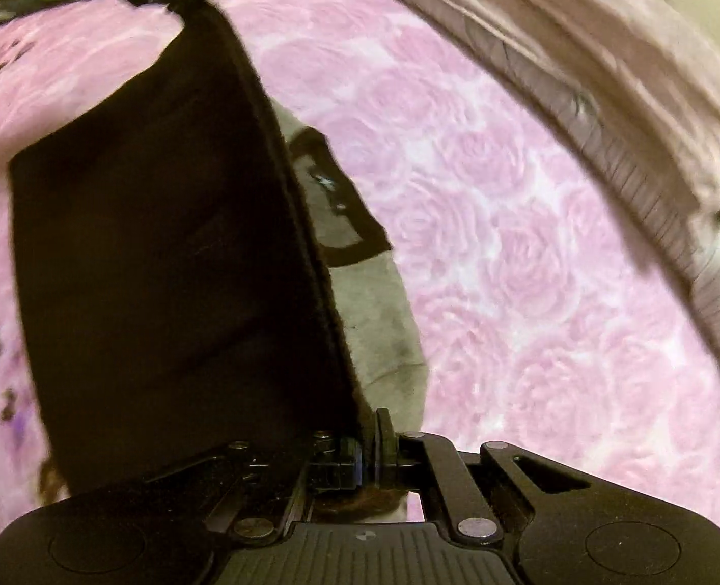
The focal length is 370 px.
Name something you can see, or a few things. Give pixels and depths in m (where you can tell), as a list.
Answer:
- label (335,198)
- duvet (620,86)
- lifted brown panel (162,259): 0.213 m

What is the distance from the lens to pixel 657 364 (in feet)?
0.896

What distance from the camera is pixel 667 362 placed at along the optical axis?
10.92 inches

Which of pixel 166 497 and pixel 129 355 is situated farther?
pixel 129 355

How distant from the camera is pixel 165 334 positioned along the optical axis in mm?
198

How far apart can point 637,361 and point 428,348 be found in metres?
0.209

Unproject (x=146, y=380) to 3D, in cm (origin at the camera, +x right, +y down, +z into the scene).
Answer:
(-12.3, 4.7, 18.9)

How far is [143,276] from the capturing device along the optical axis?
0.689 feet

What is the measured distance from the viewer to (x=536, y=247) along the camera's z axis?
0.293 m

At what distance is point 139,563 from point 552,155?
0.442 meters

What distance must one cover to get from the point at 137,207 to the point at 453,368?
23.8 centimetres

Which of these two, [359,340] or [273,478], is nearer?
[273,478]

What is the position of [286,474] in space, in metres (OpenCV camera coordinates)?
(-0.016, 0.039, 0.073)

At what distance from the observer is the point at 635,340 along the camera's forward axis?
0.277 m

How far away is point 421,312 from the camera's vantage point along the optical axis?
245 mm

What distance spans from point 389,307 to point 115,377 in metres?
0.177

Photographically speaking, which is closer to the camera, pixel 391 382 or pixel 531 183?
pixel 391 382

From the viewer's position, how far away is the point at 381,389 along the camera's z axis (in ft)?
0.709
